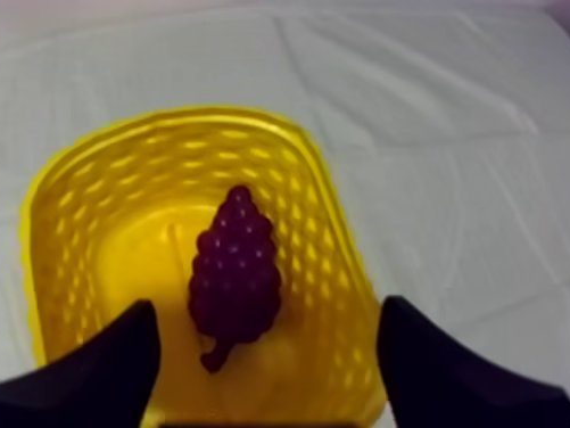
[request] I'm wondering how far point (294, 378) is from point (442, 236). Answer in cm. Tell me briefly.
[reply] Straight-line distance, point (442, 236) to point (294, 378): 17.8 cm.
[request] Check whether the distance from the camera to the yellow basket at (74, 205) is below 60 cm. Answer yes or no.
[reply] yes
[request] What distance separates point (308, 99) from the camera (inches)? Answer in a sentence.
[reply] In camera coordinates, point (308, 99) has a depth of 15.8 in.
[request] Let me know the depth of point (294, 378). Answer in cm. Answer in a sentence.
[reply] Point (294, 378) lies at roughly 30.0 cm from the camera.
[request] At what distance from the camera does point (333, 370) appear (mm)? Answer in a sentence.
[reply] The depth of point (333, 370) is 271 mm.
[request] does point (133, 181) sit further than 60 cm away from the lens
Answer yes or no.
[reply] no
